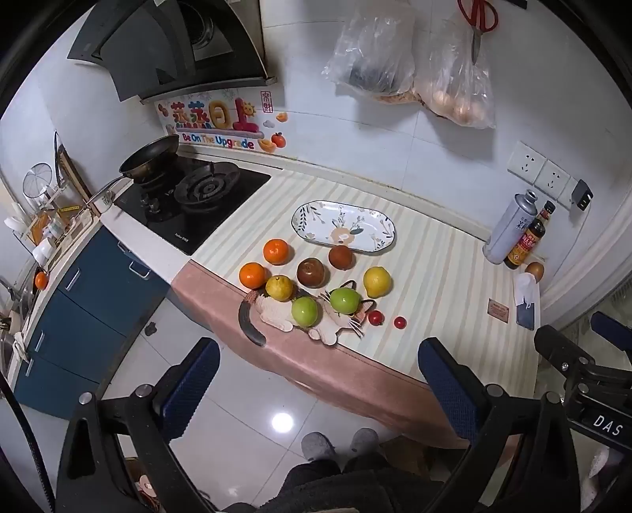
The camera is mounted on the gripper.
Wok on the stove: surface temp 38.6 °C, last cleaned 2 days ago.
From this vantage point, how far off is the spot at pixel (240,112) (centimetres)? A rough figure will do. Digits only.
71
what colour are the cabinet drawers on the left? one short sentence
The cabinet drawers are dark blue.
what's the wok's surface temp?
38.6 °C
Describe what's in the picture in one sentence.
A wide-angle view looking down at a kitchen counter with assorted fruit, a patterned plate, bottles and a stove with a wok, with black gripper arms in the foreground and a person's feet on the tiled floor.
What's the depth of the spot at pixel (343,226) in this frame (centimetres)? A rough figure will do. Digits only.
65
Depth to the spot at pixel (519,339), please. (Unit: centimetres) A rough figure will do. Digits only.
45
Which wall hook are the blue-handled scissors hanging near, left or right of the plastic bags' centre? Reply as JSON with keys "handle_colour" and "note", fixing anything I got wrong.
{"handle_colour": "red", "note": "The scissors have red handles, not blue, and hang by the right-hand plastic bag."}
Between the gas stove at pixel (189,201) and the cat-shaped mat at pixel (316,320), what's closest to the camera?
cat-shaped mat
